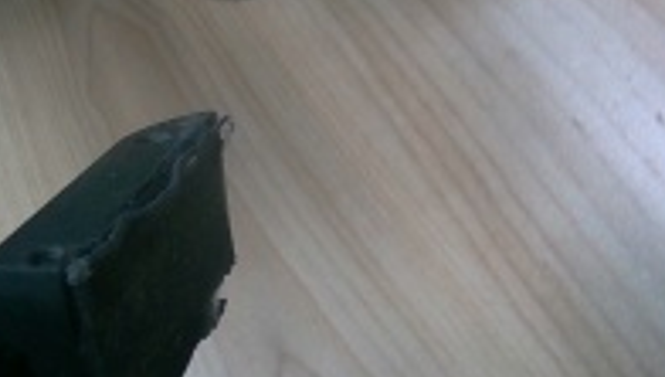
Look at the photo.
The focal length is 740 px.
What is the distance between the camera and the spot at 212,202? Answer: 9.2 centimetres
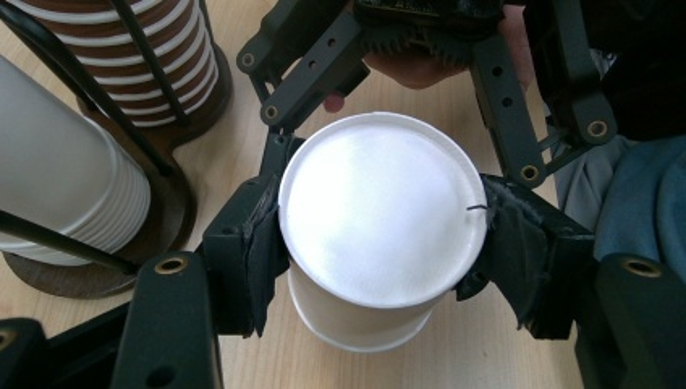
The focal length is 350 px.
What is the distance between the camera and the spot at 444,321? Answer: 22.2 centimetres
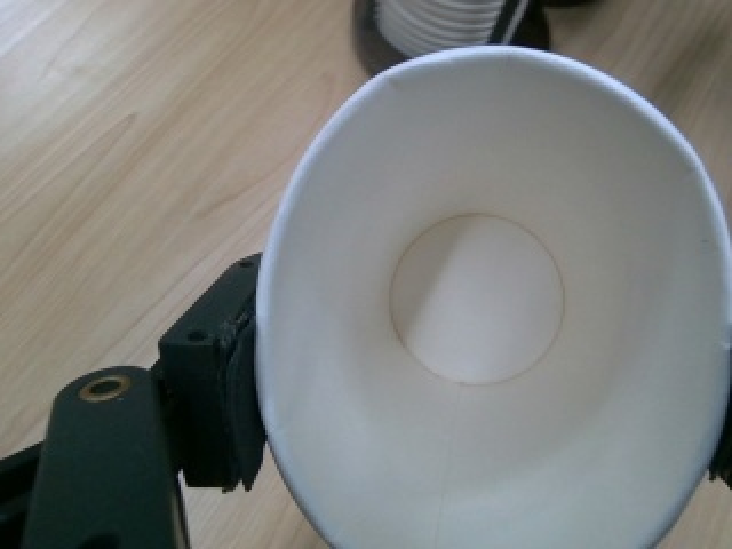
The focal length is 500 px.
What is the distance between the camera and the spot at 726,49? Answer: 28.0 centimetres
